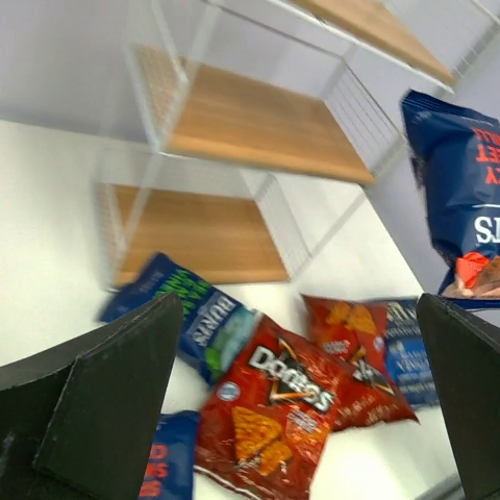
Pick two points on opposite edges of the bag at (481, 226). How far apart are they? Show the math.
Physical size ≈ 16.5 cm
Endpoints: (459, 106), (497, 308)
Size in pixels = √((497 - 459)² + (308 - 106)²) = 206 px
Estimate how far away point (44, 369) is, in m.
0.079
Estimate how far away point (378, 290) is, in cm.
84.7
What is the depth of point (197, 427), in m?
0.461
